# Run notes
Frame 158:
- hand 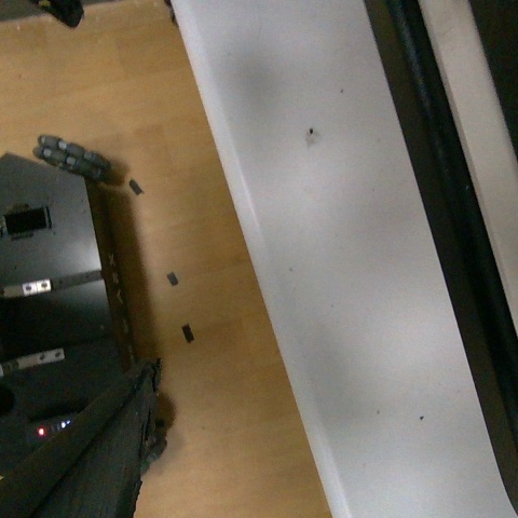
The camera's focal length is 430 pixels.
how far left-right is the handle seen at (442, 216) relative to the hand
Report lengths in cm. Roughly 2.6 cm to the right.
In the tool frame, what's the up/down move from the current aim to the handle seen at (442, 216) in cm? Approximately 3.3 cm up.
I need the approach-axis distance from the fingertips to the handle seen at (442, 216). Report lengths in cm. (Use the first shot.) That'd be 0.8 cm.
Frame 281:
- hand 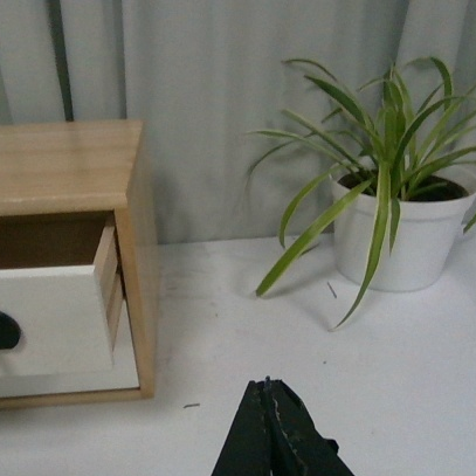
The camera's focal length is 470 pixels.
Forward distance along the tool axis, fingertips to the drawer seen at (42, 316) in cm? Approx. 16.4 cm.
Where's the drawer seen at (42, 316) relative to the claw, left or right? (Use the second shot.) I'd say left.
